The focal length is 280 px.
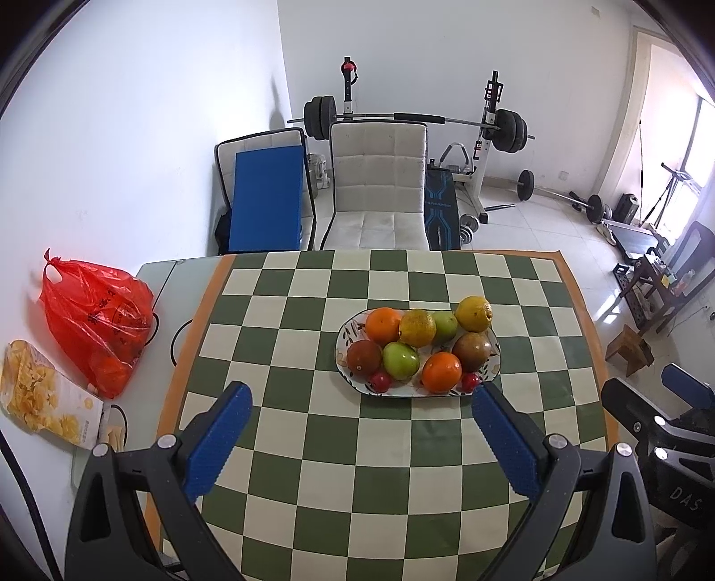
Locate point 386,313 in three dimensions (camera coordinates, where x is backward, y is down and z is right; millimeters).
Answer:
(-430, 16, 41)

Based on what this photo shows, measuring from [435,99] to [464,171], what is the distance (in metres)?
0.640

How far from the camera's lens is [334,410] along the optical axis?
39.6cm

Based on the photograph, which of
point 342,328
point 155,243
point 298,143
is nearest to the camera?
point 342,328

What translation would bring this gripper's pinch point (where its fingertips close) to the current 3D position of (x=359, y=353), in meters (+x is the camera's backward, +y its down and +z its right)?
(-0.261, 0.037, 0.000)

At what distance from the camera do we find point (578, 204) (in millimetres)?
1953

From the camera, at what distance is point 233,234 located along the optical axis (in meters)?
0.977

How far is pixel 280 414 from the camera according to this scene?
15.45 inches

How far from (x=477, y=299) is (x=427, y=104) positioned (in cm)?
196.6

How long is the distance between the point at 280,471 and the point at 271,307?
303mm

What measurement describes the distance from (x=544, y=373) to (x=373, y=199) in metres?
0.972

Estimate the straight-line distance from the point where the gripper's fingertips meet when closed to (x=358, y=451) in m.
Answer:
0.290

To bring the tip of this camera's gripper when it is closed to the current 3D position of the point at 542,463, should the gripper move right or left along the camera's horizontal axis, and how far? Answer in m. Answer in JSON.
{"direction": "right", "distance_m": 0.054}

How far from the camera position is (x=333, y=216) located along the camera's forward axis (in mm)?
1169

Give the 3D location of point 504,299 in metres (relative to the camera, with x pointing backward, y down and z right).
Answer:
(-0.506, -0.008, 0.295)

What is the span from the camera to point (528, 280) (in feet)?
1.755

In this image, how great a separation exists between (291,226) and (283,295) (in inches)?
21.18

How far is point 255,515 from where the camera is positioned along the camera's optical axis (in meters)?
0.294

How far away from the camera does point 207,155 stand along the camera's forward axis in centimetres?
88.5

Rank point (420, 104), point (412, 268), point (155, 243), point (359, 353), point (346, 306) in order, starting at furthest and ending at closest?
point (420, 104) > point (155, 243) > point (412, 268) > point (346, 306) > point (359, 353)

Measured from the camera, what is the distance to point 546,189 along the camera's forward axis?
6.679ft

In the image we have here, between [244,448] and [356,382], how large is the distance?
20.9cm

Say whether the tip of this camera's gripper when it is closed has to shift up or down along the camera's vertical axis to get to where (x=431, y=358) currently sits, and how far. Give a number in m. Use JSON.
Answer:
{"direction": "down", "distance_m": 0.046}

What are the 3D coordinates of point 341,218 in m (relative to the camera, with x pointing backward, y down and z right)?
(-1.152, -0.371, -0.082)

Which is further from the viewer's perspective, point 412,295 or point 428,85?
point 428,85

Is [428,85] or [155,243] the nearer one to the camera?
[155,243]

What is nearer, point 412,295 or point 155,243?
point 412,295
